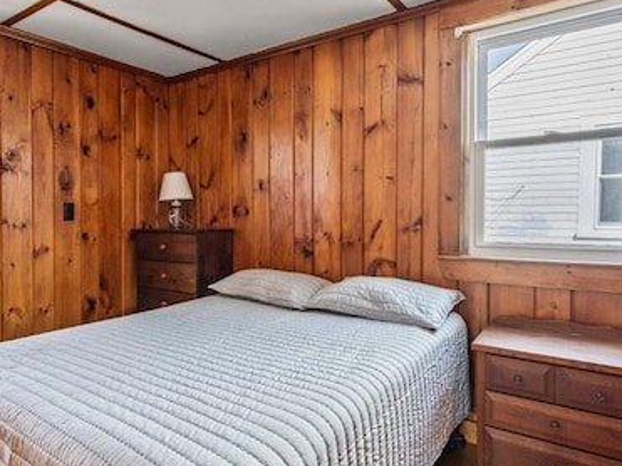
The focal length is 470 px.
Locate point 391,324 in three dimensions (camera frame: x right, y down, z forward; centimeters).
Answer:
(35, 42, 223)

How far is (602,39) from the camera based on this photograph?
2324 mm

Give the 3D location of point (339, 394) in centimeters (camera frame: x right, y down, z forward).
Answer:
(7, 47, 139)

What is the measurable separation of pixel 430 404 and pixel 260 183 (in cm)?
183

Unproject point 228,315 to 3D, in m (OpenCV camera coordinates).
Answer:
(-0.43, 0.42, 2.34)

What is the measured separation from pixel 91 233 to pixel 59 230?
0.79 ft

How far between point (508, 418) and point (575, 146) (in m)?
1.27

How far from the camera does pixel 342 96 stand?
2.89m

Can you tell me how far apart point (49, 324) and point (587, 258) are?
2.98 meters

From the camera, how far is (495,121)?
2.56 metres

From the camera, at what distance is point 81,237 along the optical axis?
9.81 feet

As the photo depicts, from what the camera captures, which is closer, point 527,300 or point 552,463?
point 552,463

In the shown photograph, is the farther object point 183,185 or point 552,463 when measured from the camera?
point 183,185

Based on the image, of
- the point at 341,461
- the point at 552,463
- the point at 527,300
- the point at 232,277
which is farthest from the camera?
the point at 232,277

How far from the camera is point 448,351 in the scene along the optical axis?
2.20m

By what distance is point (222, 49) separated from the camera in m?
3.05

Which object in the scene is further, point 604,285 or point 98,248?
point 98,248

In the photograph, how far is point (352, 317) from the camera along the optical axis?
238cm

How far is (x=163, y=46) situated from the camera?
2.92 m

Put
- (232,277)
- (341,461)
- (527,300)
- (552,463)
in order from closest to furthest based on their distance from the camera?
(341,461) < (552,463) < (527,300) < (232,277)

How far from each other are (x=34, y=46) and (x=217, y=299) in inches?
76.2

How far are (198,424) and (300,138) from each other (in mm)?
2207

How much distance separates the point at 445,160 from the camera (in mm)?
2602
